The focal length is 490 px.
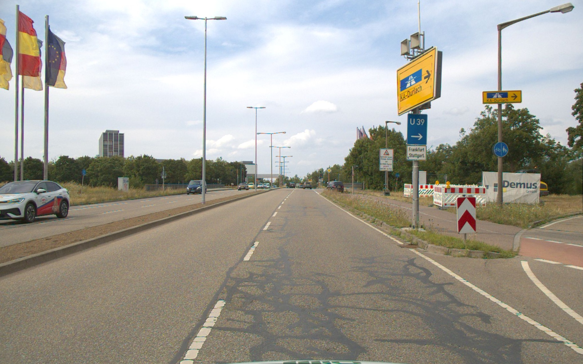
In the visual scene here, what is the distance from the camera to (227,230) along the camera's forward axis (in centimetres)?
1463

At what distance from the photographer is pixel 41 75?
6047 cm

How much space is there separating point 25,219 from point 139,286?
14.2 metres

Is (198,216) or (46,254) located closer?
(46,254)

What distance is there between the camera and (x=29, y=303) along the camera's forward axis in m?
5.96

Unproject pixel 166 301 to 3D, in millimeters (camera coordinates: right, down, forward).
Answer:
(-1621, 1454, 6116)

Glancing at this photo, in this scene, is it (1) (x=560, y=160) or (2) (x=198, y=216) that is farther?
(1) (x=560, y=160)

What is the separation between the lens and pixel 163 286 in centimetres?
695

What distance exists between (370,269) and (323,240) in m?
3.95

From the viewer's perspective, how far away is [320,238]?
42.3 feet

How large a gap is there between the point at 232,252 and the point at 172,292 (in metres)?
3.70

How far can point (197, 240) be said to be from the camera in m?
12.2

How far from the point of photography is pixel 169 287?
22.4 ft

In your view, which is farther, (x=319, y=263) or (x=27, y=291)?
(x=319, y=263)

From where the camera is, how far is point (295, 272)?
8041mm

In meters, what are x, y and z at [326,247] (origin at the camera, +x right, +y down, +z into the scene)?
(0.68, 1.48, 11.17)

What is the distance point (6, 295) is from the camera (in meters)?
6.38

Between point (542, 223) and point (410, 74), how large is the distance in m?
9.54

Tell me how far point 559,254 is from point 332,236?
17.6 feet

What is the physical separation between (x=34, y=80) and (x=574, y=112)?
5973cm

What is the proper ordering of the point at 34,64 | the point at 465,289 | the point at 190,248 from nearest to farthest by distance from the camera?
the point at 465,289, the point at 190,248, the point at 34,64

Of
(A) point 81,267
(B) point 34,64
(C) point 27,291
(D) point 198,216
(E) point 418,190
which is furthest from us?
(B) point 34,64

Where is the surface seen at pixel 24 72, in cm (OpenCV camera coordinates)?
(-2975, -1107, 5359)
